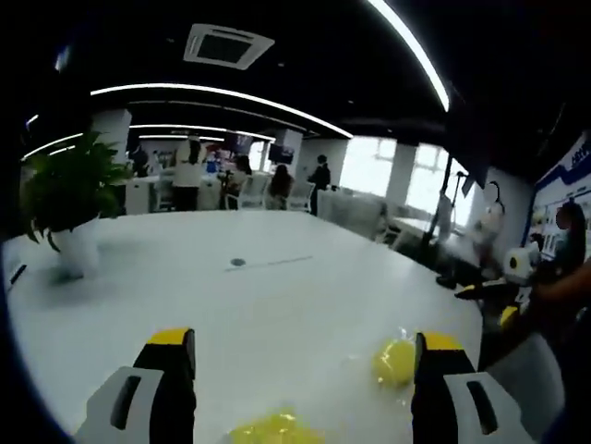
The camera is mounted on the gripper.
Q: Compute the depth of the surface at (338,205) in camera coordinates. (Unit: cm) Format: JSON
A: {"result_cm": 118.9}
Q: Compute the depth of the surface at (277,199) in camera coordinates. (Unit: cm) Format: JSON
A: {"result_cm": 309.8}
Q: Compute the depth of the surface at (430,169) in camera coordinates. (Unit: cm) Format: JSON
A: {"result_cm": 352.0}
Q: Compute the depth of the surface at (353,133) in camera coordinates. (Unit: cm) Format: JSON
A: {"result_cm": 472.9}
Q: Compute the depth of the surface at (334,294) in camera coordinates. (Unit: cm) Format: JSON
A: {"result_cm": 43.3}
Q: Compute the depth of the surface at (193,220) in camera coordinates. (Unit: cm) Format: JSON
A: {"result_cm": 70.0}
